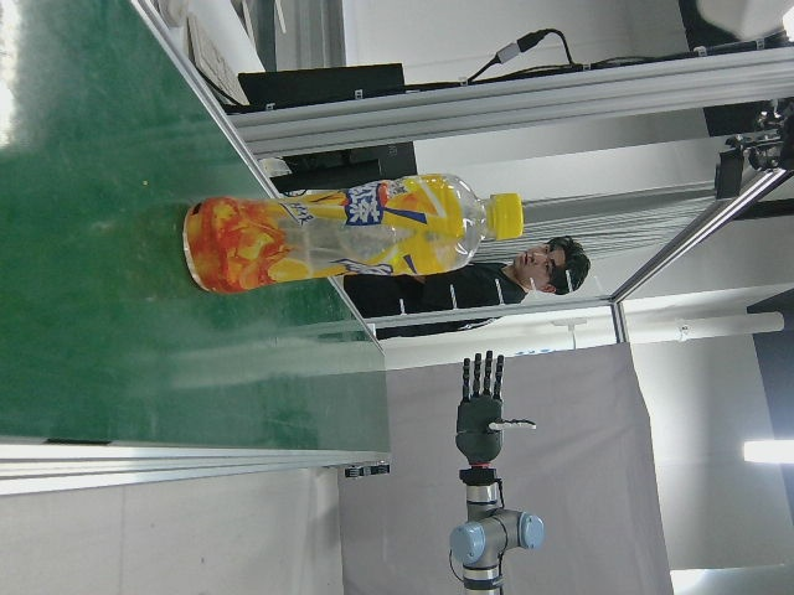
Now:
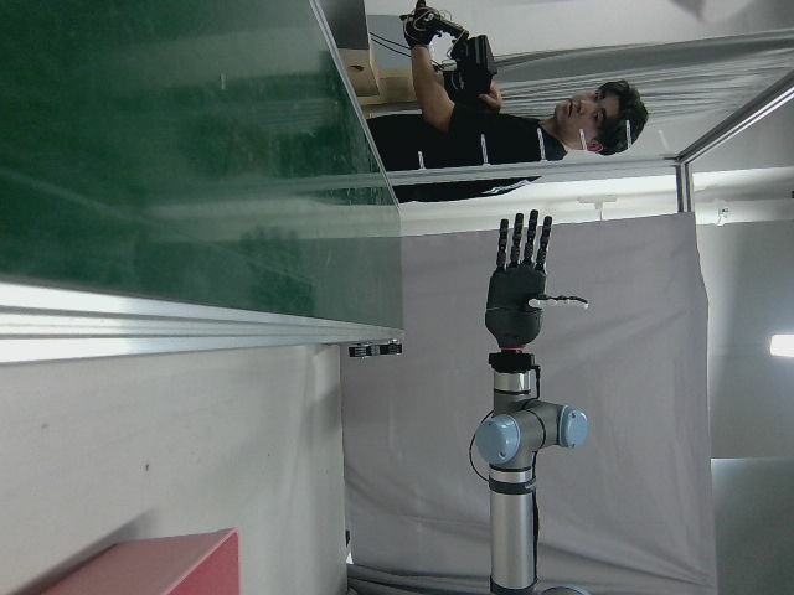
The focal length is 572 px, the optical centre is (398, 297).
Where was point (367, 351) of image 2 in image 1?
[360, 472]
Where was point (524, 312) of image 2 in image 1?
[486, 434]
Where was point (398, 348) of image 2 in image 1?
[386, 469]
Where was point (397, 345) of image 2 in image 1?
[385, 465]
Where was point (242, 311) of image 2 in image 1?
[287, 450]
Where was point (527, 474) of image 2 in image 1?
[494, 571]
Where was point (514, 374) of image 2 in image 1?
[481, 487]
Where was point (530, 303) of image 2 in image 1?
[490, 426]
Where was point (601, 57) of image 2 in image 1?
[554, 207]
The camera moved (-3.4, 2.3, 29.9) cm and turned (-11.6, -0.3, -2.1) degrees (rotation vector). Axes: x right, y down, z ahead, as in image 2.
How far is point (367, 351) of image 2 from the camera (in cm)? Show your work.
Match in image 1: (360, 472)
Lens distortion: small
Corrected for the turn = (360, 472) rotated by (11.6, 0.3, 2.1) degrees = (360, 350)
Parallax in x = 360 - 367 = -7 px, too small to triangulate
Depth by eye ~ 120.2 cm
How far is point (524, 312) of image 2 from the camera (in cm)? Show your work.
Match in image 1: (486, 434)
Lens distortion: small
Corrected for the turn = (486, 434) rotated by (11.6, 0.3, 2.1) degrees = (484, 319)
Parallax in x = 484 - 524 = -40 px
Pixels from centre = 484 - 398 = 86 px
Depth = (focal length * move right - pixels from centre * move ahead) / parallax = (572 * (-3.4) - 86 * 29.9) / (-40) = (-1944.8 - 2571.4) / (-40) = -4516.2 / (-40) = 112.9 cm
